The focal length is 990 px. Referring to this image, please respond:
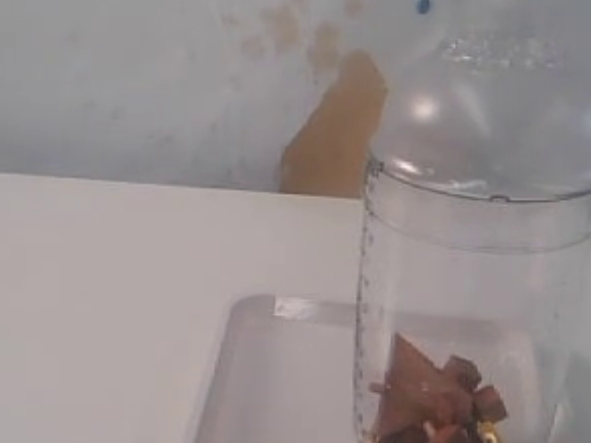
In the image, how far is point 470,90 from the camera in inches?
13.98

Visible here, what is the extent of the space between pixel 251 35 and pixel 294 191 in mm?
127

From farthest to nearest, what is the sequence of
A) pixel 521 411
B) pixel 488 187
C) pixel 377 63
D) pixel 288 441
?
1. pixel 377 63
2. pixel 288 441
3. pixel 521 411
4. pixel 488 187

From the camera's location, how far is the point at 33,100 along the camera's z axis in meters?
0.768

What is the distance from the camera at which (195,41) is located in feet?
2.447

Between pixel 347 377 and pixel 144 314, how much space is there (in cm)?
12.6

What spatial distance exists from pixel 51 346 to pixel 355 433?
0.563 feet

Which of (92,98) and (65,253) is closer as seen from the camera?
(65,253)

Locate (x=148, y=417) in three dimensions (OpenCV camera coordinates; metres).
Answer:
(-0.071, 0.095, 0.474)

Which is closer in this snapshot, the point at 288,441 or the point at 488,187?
the point at 488,187

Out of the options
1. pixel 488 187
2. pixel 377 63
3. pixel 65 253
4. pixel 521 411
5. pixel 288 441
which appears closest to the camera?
pixel 488 187

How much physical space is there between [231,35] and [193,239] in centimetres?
16.9

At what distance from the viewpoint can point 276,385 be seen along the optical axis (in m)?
0.507

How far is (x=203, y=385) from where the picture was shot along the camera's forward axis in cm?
48.1

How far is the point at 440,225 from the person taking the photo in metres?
0.355

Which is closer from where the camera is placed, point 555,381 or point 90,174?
point 555,381

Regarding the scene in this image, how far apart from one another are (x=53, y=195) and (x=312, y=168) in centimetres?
20.1

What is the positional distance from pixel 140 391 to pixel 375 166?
0.195m

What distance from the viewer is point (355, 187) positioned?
2.583 feet

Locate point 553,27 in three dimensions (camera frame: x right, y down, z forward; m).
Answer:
(0.181, -0.137, 0.732)

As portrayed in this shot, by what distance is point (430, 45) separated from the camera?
741mm

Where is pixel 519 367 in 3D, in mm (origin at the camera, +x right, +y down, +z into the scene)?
(84, 56, 385)

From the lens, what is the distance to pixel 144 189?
746 mm
